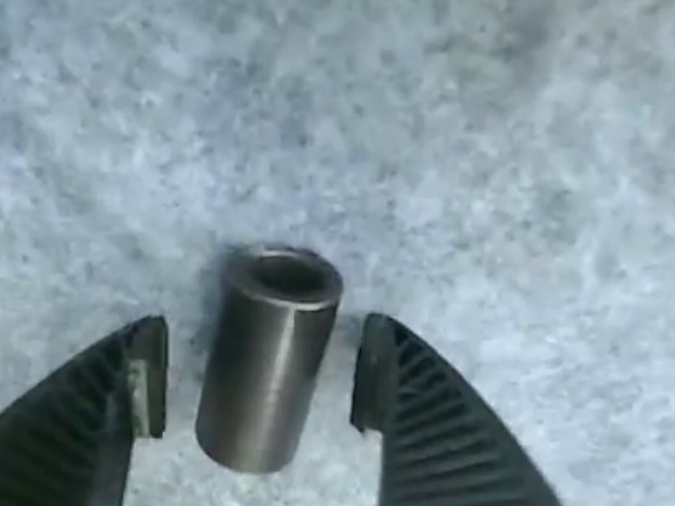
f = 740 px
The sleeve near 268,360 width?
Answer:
17 mm
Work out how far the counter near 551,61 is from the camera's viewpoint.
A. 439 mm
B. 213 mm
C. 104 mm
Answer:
C.
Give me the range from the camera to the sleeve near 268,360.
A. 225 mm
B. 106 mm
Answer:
B.
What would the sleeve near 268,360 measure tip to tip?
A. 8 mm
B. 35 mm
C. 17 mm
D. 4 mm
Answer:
B.
